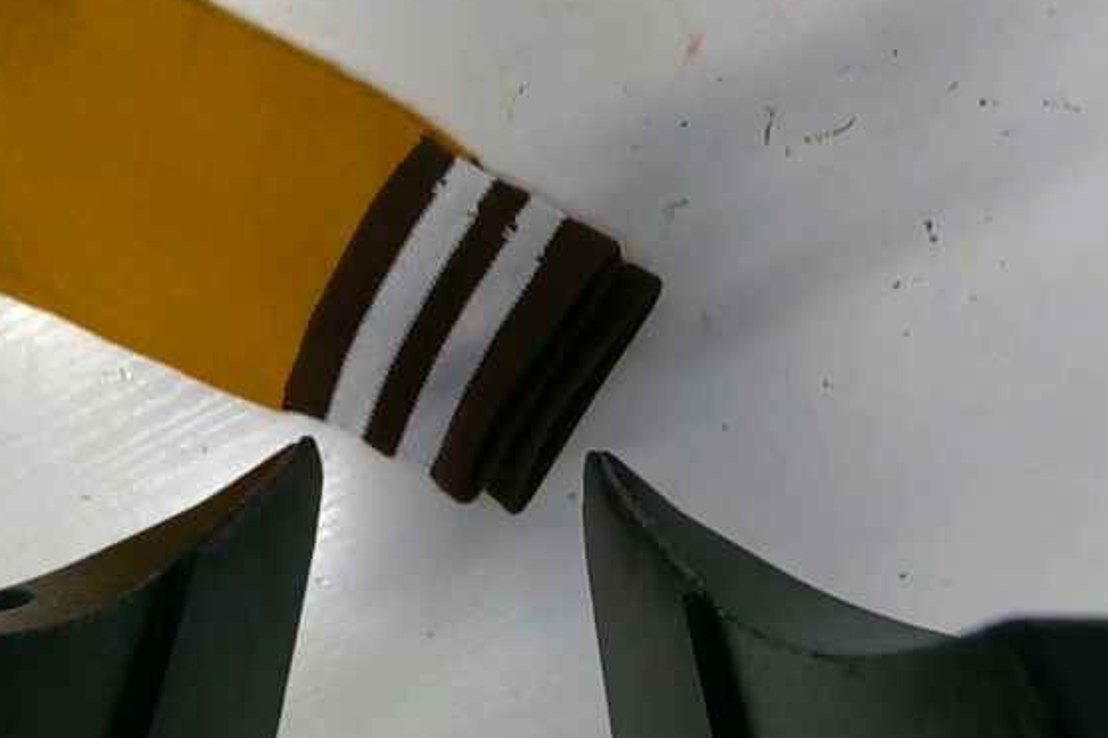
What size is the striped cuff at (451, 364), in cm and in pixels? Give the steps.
True size: about 7.3 cm
Edge pixels: (401, 457), (540, 202)
Size in the image = sqrt((540 - 401)^2 + (457 - 202)^2) = 290 px
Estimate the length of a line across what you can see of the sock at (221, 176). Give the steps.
True size: about 8.2 cm
Edge pixels: (152, 357), (275, 38)
Size in the image = sqrt((275 - 152)^2 + (357 - 38)^2) = 342 px
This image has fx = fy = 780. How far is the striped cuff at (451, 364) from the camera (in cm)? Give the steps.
Distance from the camera = focal length * true size / size in the image = 780 * 7.3 / 290 = 19.6 cm
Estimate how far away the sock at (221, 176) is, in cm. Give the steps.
Distance from the camera = focal length * true size / size in the image = 780 * 8.2 / 342 = 18.7 cm
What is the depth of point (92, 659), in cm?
6.5
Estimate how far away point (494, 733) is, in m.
0.226
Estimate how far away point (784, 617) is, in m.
0.073
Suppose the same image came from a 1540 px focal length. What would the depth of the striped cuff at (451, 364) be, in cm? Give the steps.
Distance from the camera = focal length * true size / size in the image = 1540 * 7.3 / 290 = 38.8 cm
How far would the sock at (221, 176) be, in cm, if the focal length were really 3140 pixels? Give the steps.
Distance from the camera = focal length * true size / size in the image = 3140 * 8.2 / 342 = 75.3 cm
